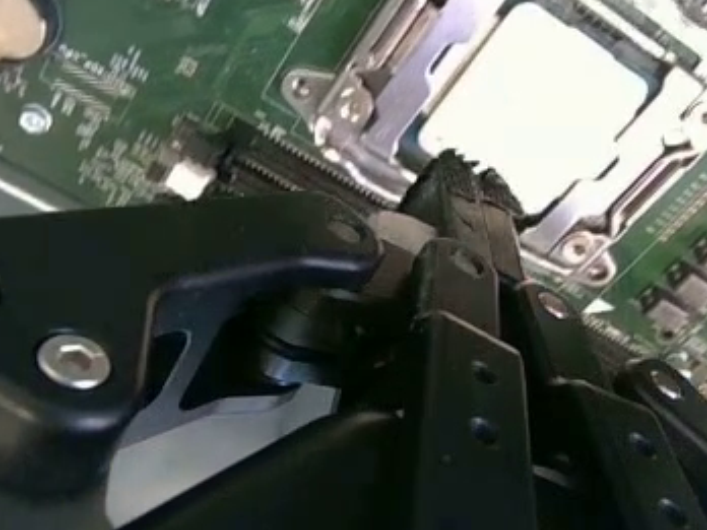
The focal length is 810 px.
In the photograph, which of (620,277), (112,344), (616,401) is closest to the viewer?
(112,344)

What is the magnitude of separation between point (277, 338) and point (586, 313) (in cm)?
14.2

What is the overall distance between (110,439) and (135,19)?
0.143 meters

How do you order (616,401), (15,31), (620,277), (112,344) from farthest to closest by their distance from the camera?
1. (620,277)
2. (15,31)
3. (616,401)
4. (112,344)

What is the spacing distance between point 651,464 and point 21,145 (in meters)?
0.182

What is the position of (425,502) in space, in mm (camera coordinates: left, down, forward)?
(-6, 20, 69)

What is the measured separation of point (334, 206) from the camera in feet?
0.382

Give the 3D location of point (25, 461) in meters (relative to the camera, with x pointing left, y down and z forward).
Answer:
(0.027, 0.016, 0.069)

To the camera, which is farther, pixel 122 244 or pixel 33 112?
pixel 33 112

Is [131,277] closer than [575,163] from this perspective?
Yes

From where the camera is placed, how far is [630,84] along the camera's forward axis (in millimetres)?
179

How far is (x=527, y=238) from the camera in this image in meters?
0.207

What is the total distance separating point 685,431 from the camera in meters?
0.105

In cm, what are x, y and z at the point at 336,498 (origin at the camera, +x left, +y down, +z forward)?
(0.1, 2.1, 7.5)

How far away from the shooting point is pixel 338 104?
0.192 metres

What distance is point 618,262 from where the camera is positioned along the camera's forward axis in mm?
216

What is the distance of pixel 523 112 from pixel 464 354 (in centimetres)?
10.6

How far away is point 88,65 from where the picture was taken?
0.652ft

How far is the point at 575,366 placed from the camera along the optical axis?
0.359 ft

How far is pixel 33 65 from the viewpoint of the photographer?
0.200m

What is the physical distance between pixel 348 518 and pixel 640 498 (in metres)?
0.031

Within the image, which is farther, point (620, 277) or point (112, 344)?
point (620, 277)

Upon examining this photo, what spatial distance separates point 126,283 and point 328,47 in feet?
0.392
